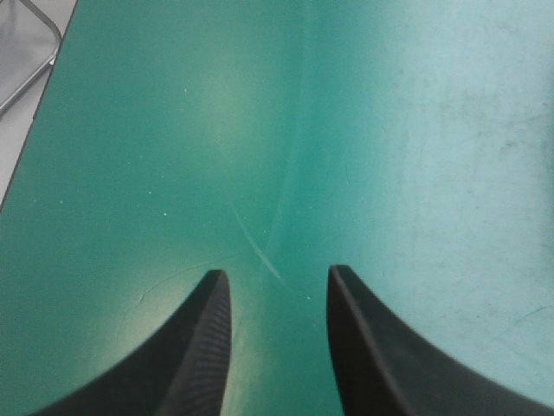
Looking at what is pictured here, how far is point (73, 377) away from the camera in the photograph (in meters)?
0.253

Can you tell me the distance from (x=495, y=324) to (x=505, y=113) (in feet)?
0.402

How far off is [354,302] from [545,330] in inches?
6.89

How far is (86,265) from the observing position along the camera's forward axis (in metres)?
0.276

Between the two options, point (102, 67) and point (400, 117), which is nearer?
point (400, 117)

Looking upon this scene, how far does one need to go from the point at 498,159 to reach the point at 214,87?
0.189 meters

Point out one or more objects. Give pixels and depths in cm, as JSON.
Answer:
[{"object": "teal-green cover", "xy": [347, 130], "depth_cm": 27.4}]

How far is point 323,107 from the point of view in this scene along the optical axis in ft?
0.930

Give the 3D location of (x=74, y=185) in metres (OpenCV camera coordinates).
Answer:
(-0.138, -0.001, 0.299)

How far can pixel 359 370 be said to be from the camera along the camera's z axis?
0.272ft

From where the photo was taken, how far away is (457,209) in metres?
0.244

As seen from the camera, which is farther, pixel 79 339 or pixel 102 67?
pixel 102 67

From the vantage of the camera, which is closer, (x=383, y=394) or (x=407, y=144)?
(x=383, y=394)

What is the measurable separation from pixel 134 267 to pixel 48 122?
0.138m

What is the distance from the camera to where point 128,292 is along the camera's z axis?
26.4 centimetres

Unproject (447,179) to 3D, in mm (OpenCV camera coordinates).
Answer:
(102, -4, 251)

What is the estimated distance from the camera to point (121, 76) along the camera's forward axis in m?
0.325

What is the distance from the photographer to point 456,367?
0.230ft
